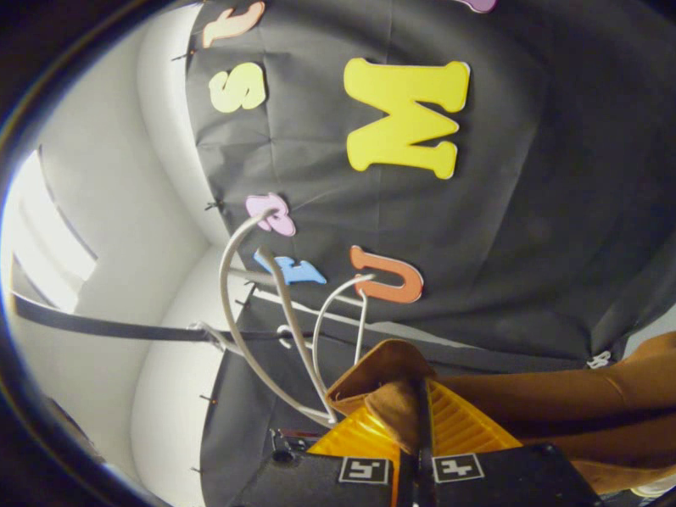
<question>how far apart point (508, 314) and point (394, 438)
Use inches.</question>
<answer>35.7 in</answer>
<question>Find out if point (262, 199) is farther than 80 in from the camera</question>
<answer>no</answer>
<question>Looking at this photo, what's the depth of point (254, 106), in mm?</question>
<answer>693 mm</answer>
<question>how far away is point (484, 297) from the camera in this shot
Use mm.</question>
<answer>778 mm</answer>
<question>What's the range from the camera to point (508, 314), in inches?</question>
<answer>30.5 in</answer>
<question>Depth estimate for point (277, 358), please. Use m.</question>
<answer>1.194 m</answer>
